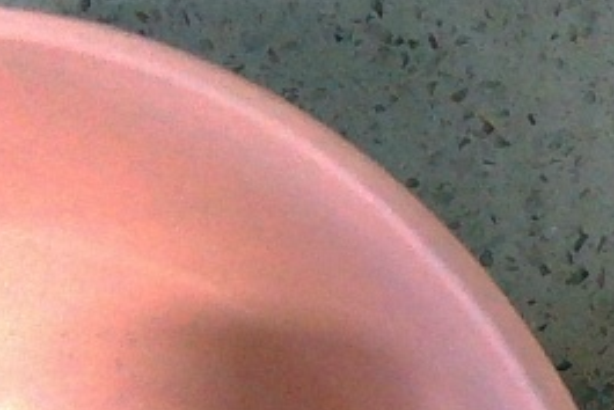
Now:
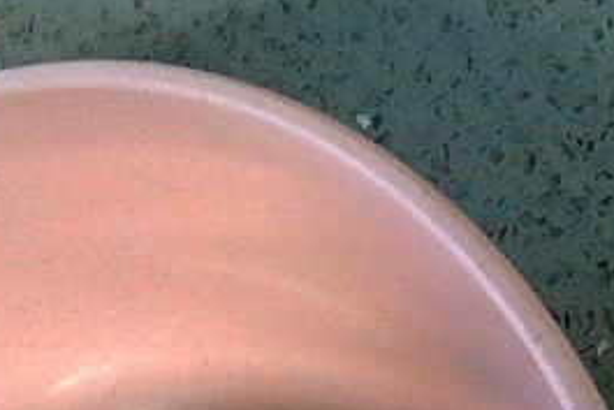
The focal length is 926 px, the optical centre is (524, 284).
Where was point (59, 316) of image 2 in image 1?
out of view
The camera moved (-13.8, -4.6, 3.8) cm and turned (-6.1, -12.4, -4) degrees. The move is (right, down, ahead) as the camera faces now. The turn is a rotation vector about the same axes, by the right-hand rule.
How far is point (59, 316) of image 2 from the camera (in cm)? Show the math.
Match in image 1: out of view, so can't triangulate
Estimated depth: about 12.9 cm
